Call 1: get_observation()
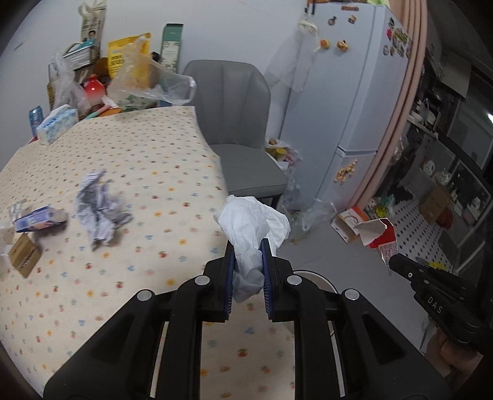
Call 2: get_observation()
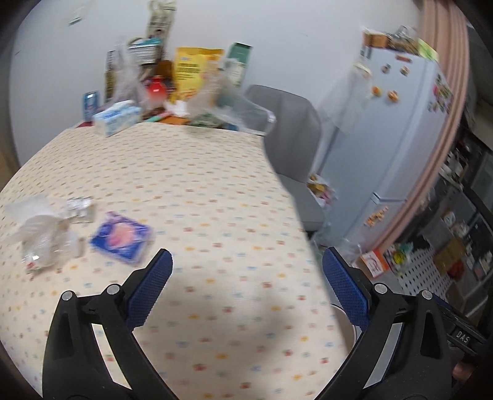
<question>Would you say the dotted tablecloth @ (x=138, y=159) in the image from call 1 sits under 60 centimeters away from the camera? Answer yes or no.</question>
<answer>Yes.</answer>
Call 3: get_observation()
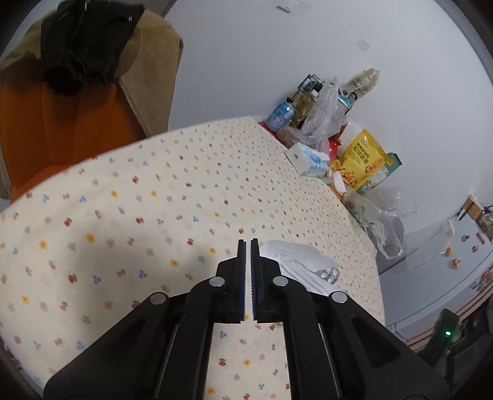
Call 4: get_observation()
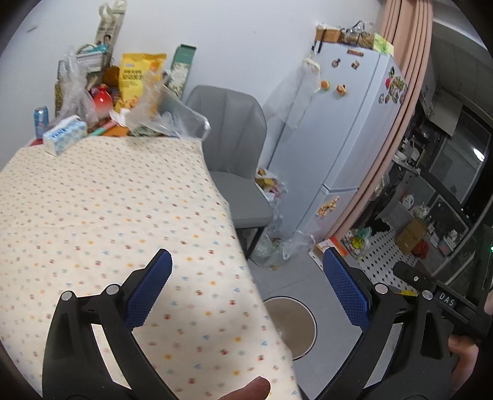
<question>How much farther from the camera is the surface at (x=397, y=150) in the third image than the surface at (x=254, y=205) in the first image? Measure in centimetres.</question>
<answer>66.2 centimeters.</answer>
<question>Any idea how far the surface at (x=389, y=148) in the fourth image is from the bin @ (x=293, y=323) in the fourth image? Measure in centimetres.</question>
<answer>121.5 centimeters.</answer>
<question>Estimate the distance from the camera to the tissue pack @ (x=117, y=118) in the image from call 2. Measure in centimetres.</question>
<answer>40.4 centimeters.</answer>
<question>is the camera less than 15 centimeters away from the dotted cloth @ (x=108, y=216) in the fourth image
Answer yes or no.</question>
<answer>No.</answer>
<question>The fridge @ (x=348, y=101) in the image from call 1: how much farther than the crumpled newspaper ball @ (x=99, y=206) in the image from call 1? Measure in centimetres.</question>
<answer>59.2 centimeters.</answer>
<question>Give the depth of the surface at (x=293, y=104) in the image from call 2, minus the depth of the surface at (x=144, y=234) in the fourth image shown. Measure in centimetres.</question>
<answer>66.4 centimeters.</answer>
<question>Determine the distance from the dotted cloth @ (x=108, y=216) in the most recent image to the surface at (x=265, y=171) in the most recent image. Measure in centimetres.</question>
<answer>117.9 centimeters.</answer>
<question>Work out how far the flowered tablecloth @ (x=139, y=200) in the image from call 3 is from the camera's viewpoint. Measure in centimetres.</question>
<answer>17.0 centimeters.</answer>
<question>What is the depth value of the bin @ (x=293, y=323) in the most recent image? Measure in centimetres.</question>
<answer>60.6 centimeters.</answer>
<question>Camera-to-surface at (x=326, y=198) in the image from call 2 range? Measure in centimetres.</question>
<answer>119.7 centimeters.</answer>
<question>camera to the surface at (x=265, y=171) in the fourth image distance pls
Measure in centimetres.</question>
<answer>135.9 centimeters.</answer>
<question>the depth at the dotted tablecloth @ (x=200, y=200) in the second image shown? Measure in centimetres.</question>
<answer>29.9 centimeters.</answer>
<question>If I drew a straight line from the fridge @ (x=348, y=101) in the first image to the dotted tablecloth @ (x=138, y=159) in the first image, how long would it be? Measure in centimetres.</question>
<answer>91.7 centimeters.</answer>
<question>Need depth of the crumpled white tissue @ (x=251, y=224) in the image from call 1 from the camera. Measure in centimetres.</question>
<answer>11.8 centimeters.</answer>
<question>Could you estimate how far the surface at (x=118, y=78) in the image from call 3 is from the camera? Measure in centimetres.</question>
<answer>29.2 centimeters.</answer>
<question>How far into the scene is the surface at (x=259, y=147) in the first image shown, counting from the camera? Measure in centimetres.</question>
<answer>101.1 centimeters.</answer>
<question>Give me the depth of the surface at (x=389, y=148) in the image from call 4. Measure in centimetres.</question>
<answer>99.6 centimeters.</answer>
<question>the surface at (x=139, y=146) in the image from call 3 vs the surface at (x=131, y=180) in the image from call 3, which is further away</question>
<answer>The surface at (x=139, y=146) in the image from call 3.</answer>
